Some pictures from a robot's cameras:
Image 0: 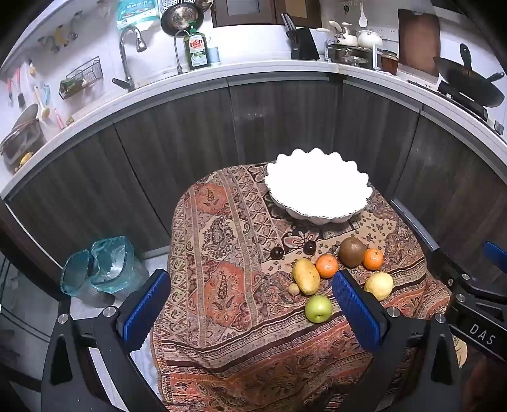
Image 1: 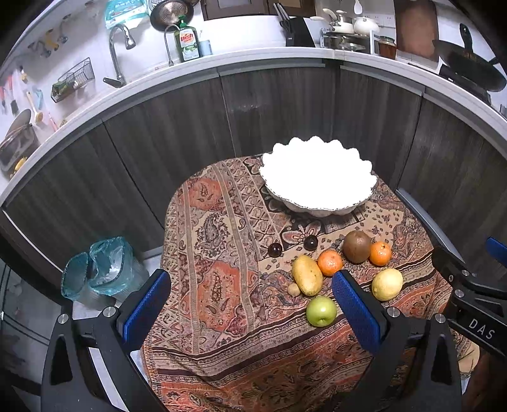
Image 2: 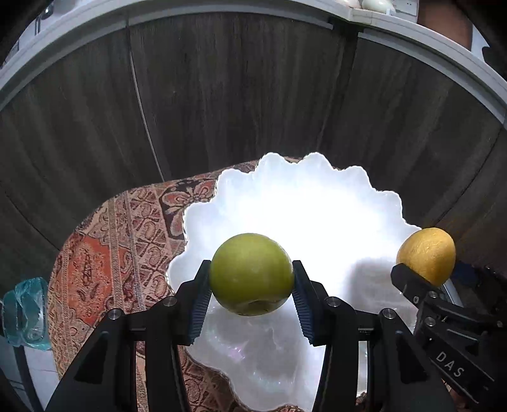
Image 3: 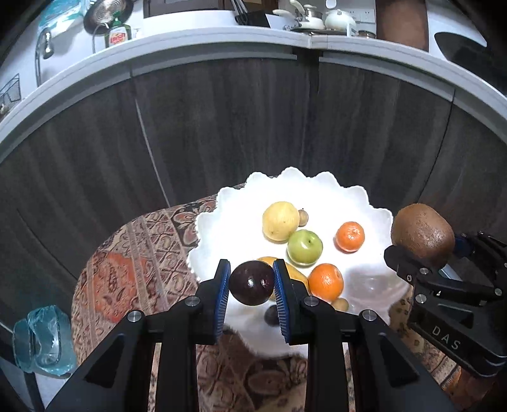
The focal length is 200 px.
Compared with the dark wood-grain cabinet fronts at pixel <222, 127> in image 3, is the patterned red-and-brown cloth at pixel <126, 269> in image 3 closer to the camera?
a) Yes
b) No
a
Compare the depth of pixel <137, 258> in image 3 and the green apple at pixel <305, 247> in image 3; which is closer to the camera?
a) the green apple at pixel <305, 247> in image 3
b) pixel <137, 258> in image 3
a
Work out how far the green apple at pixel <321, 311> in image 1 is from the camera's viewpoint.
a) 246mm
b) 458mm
a
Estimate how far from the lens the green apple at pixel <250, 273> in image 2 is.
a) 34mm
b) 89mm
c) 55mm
b
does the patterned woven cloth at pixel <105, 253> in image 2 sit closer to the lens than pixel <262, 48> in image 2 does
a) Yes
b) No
a
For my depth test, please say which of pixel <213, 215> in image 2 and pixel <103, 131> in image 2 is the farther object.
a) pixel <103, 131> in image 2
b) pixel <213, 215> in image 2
a
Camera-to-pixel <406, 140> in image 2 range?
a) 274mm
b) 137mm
a
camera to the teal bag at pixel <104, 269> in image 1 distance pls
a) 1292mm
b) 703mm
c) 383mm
b
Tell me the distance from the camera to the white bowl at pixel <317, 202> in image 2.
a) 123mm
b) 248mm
b
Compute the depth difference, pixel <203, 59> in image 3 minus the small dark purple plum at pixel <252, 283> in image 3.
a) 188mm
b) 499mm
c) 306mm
a
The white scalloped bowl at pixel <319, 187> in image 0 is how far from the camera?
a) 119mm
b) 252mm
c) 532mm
c
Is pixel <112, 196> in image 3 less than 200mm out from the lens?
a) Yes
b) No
b
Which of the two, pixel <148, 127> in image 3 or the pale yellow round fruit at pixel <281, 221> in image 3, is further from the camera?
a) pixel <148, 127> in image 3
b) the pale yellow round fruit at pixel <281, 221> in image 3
a
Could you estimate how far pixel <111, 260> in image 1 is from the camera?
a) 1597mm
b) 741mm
b
